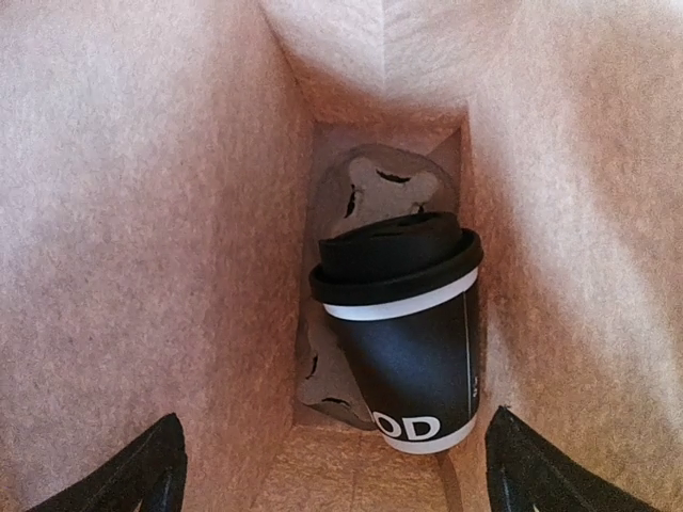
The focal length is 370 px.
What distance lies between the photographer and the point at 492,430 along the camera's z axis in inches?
3.61

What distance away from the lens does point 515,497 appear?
7.5cm

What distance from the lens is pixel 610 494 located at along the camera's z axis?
0.047 m

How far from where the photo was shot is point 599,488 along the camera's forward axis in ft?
0.163

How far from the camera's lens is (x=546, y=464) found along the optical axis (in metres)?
0.062

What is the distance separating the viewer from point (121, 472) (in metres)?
0.061
